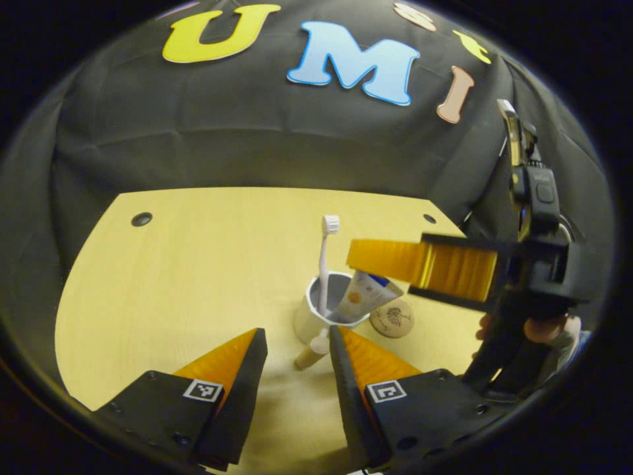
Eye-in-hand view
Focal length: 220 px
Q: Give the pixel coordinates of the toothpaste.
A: [361, 301]
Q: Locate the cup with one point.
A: [312, 316]
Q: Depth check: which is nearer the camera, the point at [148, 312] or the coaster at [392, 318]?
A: The point at [148, 312].
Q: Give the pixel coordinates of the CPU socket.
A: Not visible.
